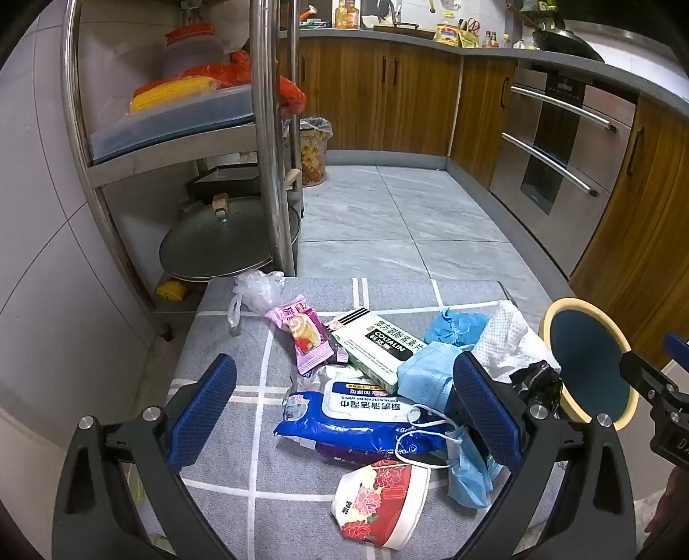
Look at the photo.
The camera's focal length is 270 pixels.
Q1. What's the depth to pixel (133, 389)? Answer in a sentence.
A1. From where the picture was taken, pixel (133, 389) is about 45 centimetres away.

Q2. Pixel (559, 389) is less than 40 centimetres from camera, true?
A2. yes

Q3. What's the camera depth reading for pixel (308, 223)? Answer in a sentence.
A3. The image puts pixel (308, 223) at a depth of 98 centimetres.

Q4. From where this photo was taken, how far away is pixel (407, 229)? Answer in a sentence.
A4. The distance between the lens and pixel (407, 229) is 97 centimetres.

